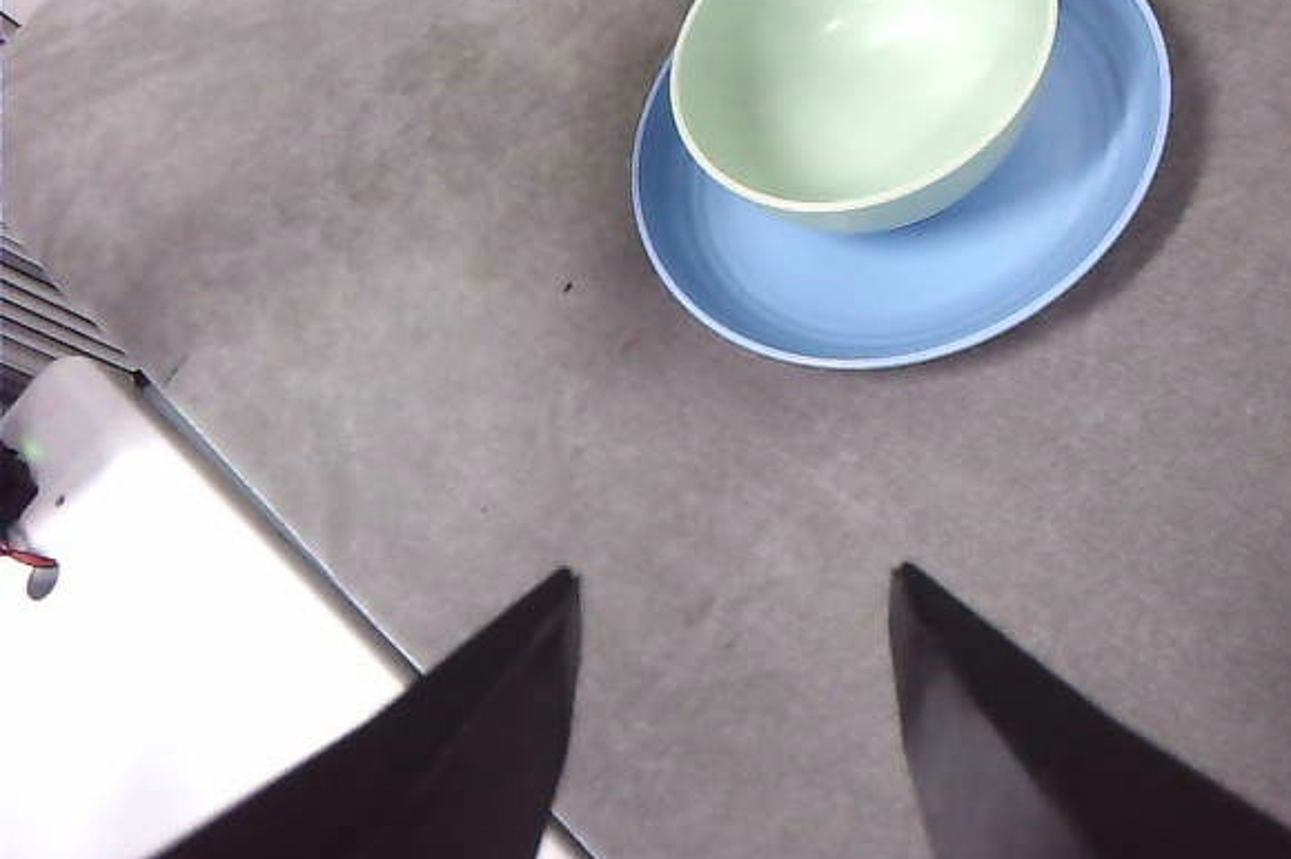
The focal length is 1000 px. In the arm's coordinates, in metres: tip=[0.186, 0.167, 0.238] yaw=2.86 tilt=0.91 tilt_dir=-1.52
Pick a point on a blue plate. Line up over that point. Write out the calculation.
Blue plate: at (797, 294)
Spot straight below the gripper: (1004, 765)
Error right in the image: about -0.055 m
Error up in the image: about 0.168 m
Image right, in the arm's axes = (cos(yaw), sin(yaw)) = (cos(2.86), sin(2.86)) = (-0.961, 0.278)
Image up, in the arm's axes = (-sin(yaw), cos(yaw)) = (-0.278, -0.961)
Move = error right * image right + error up * image up = -0.055 * (-0.961, 0.278) + 0.168 * (-0.278, -0.961) = (0.006, -0.177) m
Goal = tip + move = (0.186, 0.167) + (0.006, -0.177) = (0.192, -0.010) m
Length of the move = sqrt(0.006^2 + (-0.177)^2) = 0.177 m
Lined up before the move (within 0.02 m)? 0.177 >= 0.02, so no
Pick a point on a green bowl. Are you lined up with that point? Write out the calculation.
Green bowl: at (862, 52)
Spot straight below the gripper: (1004, 765)
Error right in the image: about -0.020 m
Error up in the image: about 0.267 m
Image right, in the arm's axes = (cos(yaw), sin(yaw)) = (cos(2.86), sin(2.86)) = (-0.961, 0.278)
Image up, in the arm's axes = (-sin(yaw), cos(yaw)) = (-0.278, -0.961)
Move = error right * image right + error up * image up = -0.020 * (-0.961, 0.278) + 0.267 * (-0.278, -0.961) = (-0.055, -0.262) m
Goal = tip + move = (0.186, 0.167) + (-0.055, -0.262) = (0.131, -0.095) m
Length of the move = sqrt((-0.055)^2 + (-0.262)^2) = 0.268 m
Lined up (within 0.02 m)? 0.268 >= 0.02, so no
